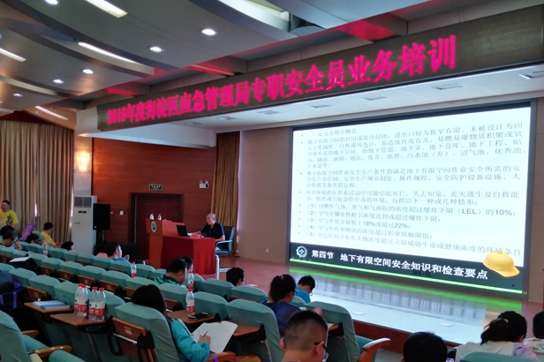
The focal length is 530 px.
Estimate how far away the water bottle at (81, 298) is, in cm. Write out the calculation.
Edges: (82, 283), (80, 316)
Real size ≈ 24.7 cm
Apparent size = √((82 − 80)² + (316 − 283)²) = 33 px
Depth = focal length × real size ÷ apparent size = 530 × 24.7 ÷ 33 = 396.7 cm
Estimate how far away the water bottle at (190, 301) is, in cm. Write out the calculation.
Edges: (188, 290), (190, 315)
Real size ≈ 21.9 cm
Apparent size = √((190 − 188)² + (315 − 290)²) = 25 px
Depth = focal length × real size ÷ apparent size = 530 × 21.9 ÷ 25 = 464.3 cm
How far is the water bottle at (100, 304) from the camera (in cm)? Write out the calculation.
Edges: (101, 287), (99, 321)
Real size ≈ 24.0 cm
Apparent size = √((101 − 99)² + (321 − 287)²) = 34 px
Depth = focal length × real size ÷ apparent size = 530 × 24.0 ÷ 34 = 374.1 cm
